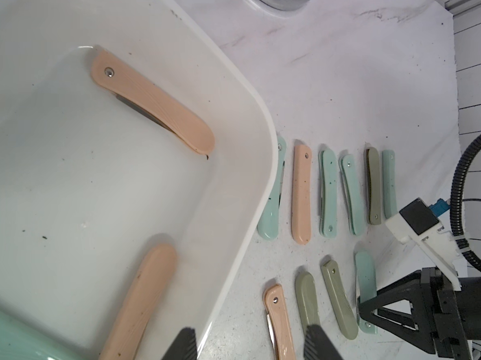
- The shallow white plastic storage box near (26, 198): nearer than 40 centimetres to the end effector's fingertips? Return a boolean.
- true
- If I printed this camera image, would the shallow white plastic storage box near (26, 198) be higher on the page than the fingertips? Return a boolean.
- true
